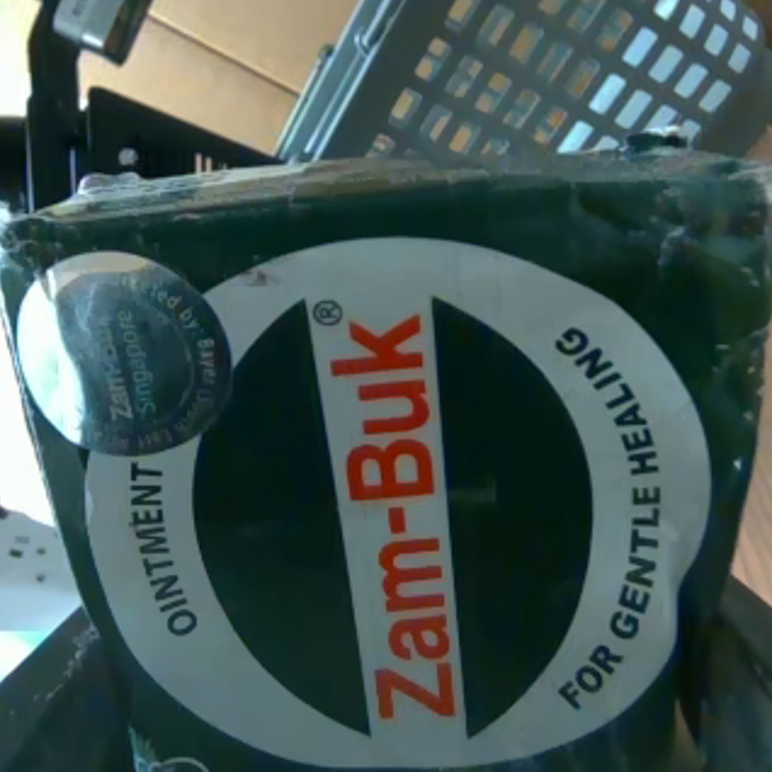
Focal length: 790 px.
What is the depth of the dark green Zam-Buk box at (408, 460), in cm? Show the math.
True size: about 6.4 cm
Edge pixels: (41, 463), (750, 459)
Size in pixels = sqrt((750 - 41)^2 + (463 - 459)^2) = 709 px
Depth = focal length * true size / size in pixels = 790 * 6.4 / 709 = 7.1 cm
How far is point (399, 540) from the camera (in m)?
0.073
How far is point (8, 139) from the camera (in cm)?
33.2
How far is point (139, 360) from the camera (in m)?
0.067
